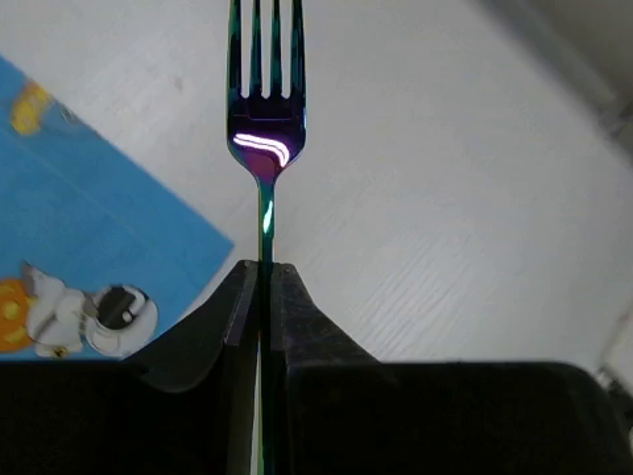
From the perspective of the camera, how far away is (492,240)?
1.090 feet

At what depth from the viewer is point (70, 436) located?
31mm

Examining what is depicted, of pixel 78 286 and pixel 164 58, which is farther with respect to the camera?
pixel 164 58

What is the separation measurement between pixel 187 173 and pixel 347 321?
12.2cm

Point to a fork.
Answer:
(265, 116)

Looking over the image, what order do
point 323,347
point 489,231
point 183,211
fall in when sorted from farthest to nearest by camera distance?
point 489,231
point 183,211
point 323,347

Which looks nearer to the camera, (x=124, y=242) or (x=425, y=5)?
(x=124, y=242)

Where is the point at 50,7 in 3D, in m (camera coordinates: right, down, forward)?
(-0.142, -0.123, 0.261)

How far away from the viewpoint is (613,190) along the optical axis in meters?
0.367

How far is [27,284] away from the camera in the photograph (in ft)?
0.805

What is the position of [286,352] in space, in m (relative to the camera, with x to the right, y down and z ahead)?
(-0.005, 0.018, 0.082)

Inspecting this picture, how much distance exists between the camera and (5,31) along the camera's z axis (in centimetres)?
25.3

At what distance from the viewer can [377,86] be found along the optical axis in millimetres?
318

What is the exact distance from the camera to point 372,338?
11.87 inches

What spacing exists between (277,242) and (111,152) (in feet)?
0.333

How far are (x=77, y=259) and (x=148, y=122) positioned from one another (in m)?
0.082

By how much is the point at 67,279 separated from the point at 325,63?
0.620 ft

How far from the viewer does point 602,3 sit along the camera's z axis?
35.1 cm
